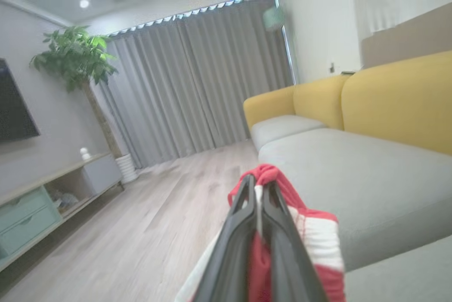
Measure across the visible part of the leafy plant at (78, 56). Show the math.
Physical size ≈ 73.2 cm
Edge pixels: (35, 67), (104, 51)
Size in pixels = √((104 - 35)² + (67 - 51)²) = 71 px
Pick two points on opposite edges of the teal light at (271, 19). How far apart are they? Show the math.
Physical size ≈ 27.2 cm
Edge pixels: (263, 22), (283, 15)
Size in pixels = √((283 - 263)² + (22 - 15)²) = 21 px
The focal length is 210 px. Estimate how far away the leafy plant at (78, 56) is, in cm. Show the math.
Depth = focal length · physical size / size in pixels = 210 · 73.2 / 71 = 216.5 cm
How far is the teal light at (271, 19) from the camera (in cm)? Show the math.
Depth = focal length · physical size / size in pixels = 210 · 27.2 / 21 = 272.0 cm
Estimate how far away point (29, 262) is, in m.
1.46
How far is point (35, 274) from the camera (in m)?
1.28
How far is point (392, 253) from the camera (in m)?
0.52
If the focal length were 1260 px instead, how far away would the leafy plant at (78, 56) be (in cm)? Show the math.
Depth = focal length · physical size / size in pixels = 1260 · 73.2 / 71 = 1299.0 cm
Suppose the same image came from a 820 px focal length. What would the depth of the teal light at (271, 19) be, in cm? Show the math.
Depth = focal length · physical size / size in pixels = 820 · 27.2 / 21 = 1062.1 cm
